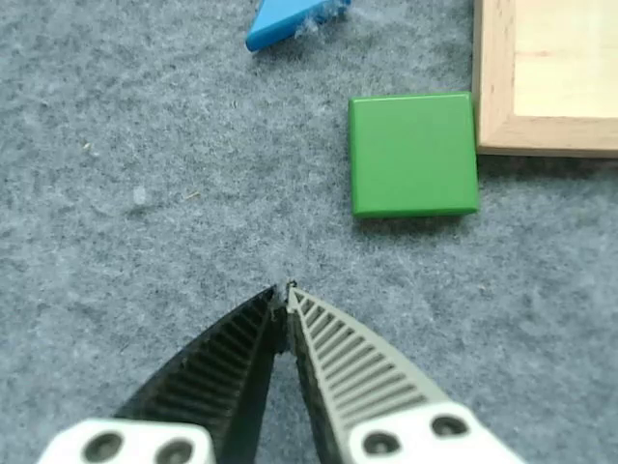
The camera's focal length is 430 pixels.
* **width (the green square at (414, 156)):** 35 millimeters
